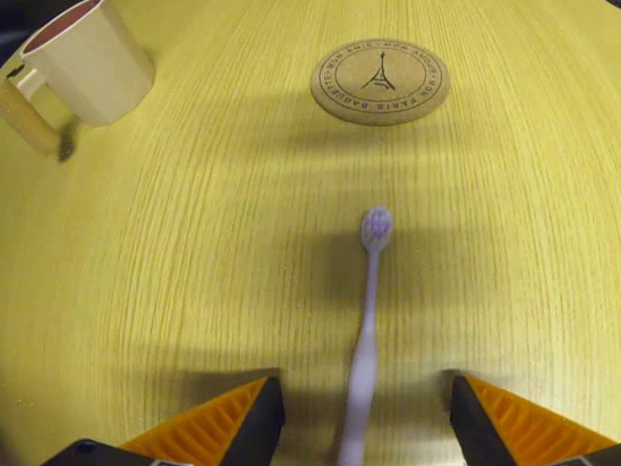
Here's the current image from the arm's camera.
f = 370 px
What's the camera depth reading for the pale purple toothbrush at (359, 364)?
approximately 146 mm
nearer the camera? the spot at (411, 277) or the coaster at (380, 81)
the spot at (411, 277)
How far away does the spot at (146, 373) sit from the point where this was shot?
approximately 165 mm
Give me the depth of the spot at (302, 202).
approximately 187 mm
